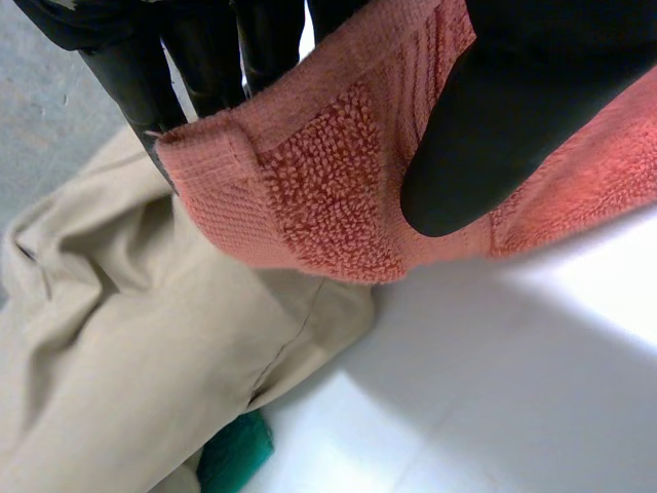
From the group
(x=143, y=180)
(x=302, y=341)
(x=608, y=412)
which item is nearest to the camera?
(x=608, y=412)

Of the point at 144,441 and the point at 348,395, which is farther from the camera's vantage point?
the point at 348,395

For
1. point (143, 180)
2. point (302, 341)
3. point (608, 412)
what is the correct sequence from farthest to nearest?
1. point (143, 180)
2. point (302, 341)
3. point (608, 412)

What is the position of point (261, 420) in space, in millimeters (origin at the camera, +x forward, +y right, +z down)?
(216, -37, 92)

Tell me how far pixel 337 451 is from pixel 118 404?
9.7 cm

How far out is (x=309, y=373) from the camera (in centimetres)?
19.1

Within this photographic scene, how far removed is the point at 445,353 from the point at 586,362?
52 mm

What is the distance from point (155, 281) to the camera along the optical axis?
22.8cm

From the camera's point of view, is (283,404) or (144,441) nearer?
(144,441)

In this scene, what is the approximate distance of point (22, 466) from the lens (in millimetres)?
144

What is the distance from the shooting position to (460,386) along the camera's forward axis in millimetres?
165

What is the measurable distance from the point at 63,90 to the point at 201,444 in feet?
1.67

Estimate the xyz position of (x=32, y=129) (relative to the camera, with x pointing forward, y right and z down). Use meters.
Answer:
(0.492, -0.366, -0.148)

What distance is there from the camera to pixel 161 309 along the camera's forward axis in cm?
17.5

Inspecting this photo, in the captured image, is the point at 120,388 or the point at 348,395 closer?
the point at 120,388

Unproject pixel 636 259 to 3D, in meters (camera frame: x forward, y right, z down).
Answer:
(0.146, 0.113, 0.003)

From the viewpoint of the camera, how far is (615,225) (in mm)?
154

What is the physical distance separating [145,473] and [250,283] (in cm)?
7.7

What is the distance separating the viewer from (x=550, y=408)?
0.14 m

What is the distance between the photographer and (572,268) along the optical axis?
0.16 m

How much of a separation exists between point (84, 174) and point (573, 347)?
25.8cm

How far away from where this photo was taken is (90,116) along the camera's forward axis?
515mm

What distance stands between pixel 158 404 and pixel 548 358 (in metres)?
0.14
